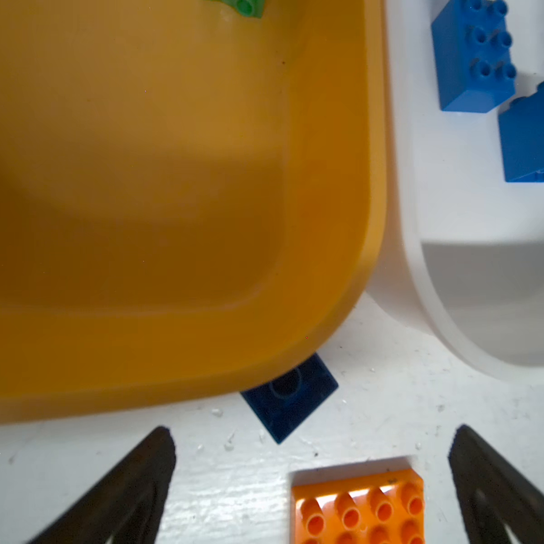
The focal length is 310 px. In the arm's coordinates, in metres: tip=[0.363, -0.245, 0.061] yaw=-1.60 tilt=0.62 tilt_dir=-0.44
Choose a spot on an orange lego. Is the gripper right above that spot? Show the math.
Orange lego: pixel (371, 508)
Spot straight below the gripper: (288, 410)
Error right in the image ≈ 0.041 m
Error up in the image ≈ -0.049 m
Image right, in the arm's axes = (cos(yaw), sin(yaw)) = (cos(-1.60), sin(-1.60)) = (-0.029, -1.000)
Image up, in the arm's axes = (-sin(yaw), cos(yaw)) = (1.000, -0.029)
Move = error right * image right + error up * image up = 0.041 * (-0.029, -1.000) + (-0.049) * (1.000, -0.029) = (-0.050, -0.040) m
New position = tip + move = (0.363, -0.245) + (-0.050, -0.040) = (0.313, -0.285) m
Length of the move = sqrt((-0.050)^2 + (-0.040)^2) = 0.064 m
Lined up (within 0.02 m)? 0.064 >= 0.02, so no
